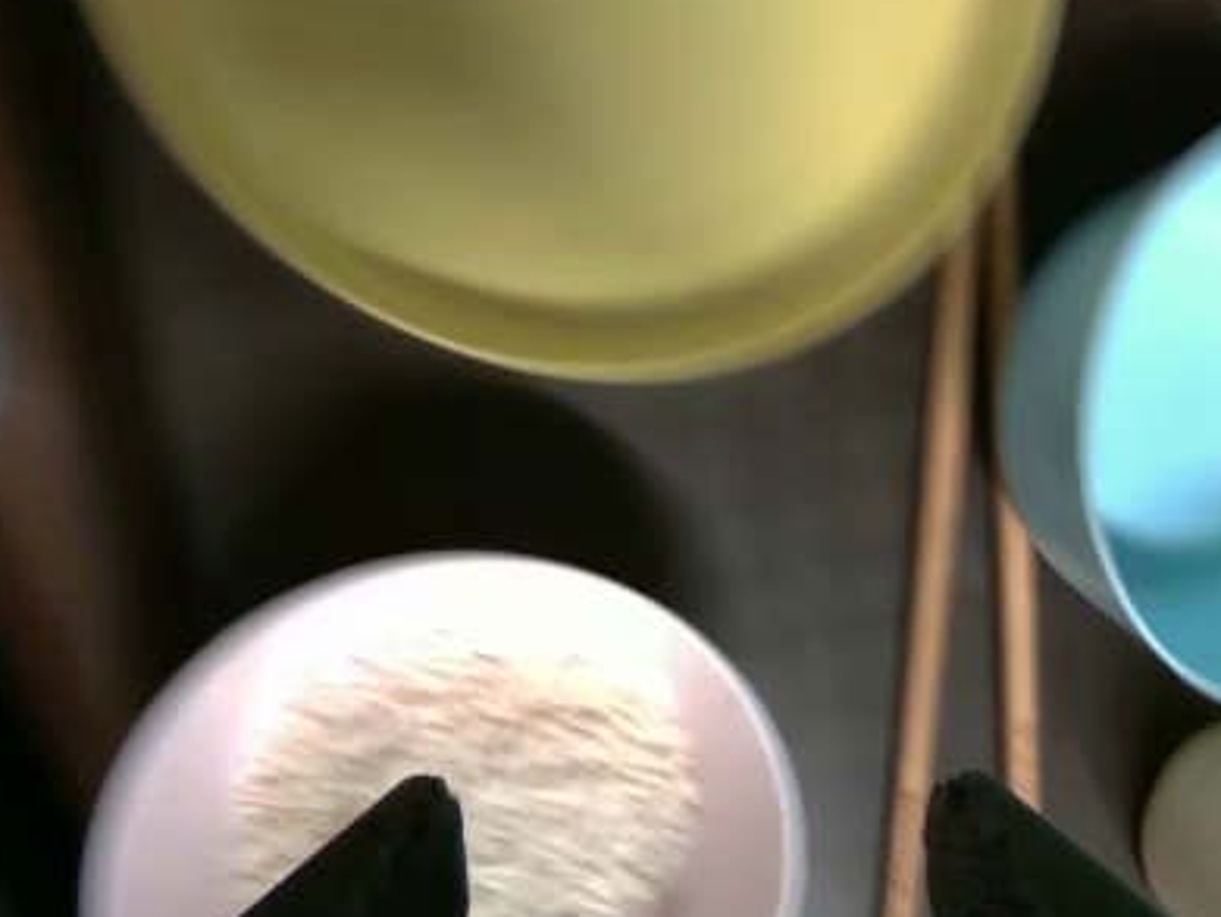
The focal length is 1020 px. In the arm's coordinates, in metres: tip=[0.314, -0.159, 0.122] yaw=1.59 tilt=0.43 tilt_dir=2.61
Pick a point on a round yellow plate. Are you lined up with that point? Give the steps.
Round yellow plate: pixel (612, 133)
Spot straight below the gripper: (544, 569)
Error right in the picture ≈ 0.014 m
Error up in the picture ≈ 0.093 m
Picture right, in the arm's axes = (cos(yaw), sin(yaw)) = (cos(1.59), sin(1.59)) = (-0.019, 1.000)
Picture up, in the arm's axes = (-sin(yaw), cos(yaw)) = (-1.000, -0.019)
Move = error right × picture right + error up × picture up = 0.014 × (-0.019, 1.000) + 0.093 × (-1.000, -0.019) = (-0.093, 0.012) m
Target = tip + move = (0.314, -0.159) + (-0.093, 0.012) = (0.221, -0.147) m
Length of the move = √((-0.093)² + 0.012²) = 0.094 m
Lined up (within 0.02 m)? 0.094 ≥ 0.02, so no
